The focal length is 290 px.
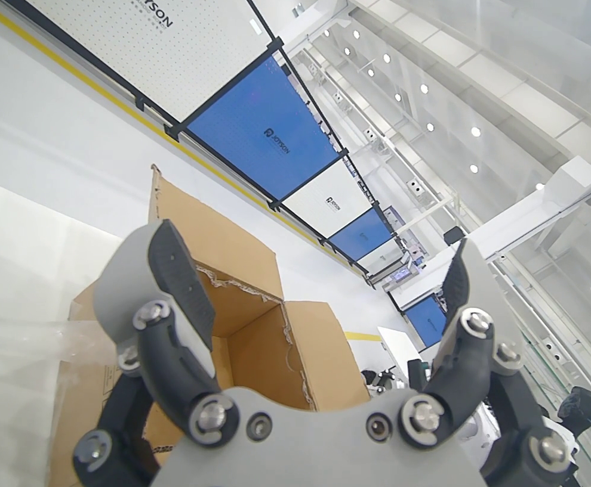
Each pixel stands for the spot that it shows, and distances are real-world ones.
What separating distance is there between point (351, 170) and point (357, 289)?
2.38 m

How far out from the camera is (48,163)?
4.108 feet

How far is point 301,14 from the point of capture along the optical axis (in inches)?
337.52

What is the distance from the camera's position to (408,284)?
744.4cm

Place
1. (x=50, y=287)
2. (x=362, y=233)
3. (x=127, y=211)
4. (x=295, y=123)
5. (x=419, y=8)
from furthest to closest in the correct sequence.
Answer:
(x=419, y=8) → (x=362, y=233) → (x=295, y=123) → (x=127, y=211) → (x=50, y=287)

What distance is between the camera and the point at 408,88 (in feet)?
29.14

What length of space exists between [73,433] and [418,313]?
7.95 m

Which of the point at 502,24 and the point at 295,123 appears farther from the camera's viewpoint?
the point at 502,24

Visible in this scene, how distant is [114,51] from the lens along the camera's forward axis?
1880 mm

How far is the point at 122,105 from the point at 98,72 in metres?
0.31

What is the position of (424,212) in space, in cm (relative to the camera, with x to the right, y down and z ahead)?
(401.6, -96.2, 856.3)

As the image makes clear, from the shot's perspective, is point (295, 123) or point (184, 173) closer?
point (184, 173)

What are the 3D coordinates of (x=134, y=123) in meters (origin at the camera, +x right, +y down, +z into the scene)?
(-1.171, -0.871, 2.065)

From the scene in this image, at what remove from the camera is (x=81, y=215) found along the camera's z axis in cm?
124.5

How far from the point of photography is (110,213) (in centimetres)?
139.2

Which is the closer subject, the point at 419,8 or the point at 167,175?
the point at 167,175

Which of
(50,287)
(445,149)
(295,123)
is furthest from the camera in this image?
(445,149)

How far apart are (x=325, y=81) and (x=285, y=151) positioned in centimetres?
761.0

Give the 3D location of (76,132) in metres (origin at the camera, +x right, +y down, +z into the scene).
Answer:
(-1.156, -0.586, 1.508)

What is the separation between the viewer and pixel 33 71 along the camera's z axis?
1.47 metres

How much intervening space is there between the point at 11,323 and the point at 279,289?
39.9 cm

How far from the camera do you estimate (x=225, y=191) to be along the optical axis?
2.80 m

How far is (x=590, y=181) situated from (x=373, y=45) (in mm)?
7644
